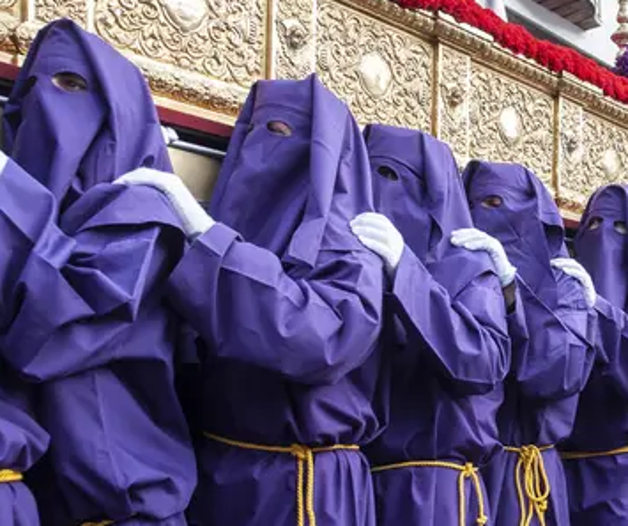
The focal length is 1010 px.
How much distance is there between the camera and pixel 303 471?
103 inches

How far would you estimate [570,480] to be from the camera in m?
3.80

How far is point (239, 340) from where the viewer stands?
7.95ft

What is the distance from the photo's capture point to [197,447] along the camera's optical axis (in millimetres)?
2834

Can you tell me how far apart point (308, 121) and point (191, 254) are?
27.9 inches

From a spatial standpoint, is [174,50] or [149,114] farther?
[174,50]

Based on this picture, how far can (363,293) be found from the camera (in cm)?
260

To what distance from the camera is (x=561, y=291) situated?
350 cm

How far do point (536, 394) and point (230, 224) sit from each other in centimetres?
117

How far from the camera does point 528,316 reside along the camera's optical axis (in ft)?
11.0

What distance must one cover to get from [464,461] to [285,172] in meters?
1.04

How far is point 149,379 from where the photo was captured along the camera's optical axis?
2.42 metres

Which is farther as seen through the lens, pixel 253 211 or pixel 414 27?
pixel 414 27

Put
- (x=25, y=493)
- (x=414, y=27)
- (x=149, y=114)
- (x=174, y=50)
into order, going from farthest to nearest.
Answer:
1. (x=414, y=27)
2. (x=174, y=50)
3. (x=149, y=114)
4. (x=25, y=493)

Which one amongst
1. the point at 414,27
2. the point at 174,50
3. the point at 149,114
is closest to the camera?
the point at 149,114

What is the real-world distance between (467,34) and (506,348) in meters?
2.16

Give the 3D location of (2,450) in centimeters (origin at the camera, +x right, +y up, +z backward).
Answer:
(-63, -38, -205)

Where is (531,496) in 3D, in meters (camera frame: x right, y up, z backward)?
(0.74, -0.79, -3.34)

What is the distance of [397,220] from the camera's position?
3.31 metres

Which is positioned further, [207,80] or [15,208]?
[207,80]

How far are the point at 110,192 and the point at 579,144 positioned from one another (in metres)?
3.71

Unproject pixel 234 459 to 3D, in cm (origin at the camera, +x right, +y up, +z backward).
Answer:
(-21, -53, -269)

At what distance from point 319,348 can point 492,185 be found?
4.86 feet
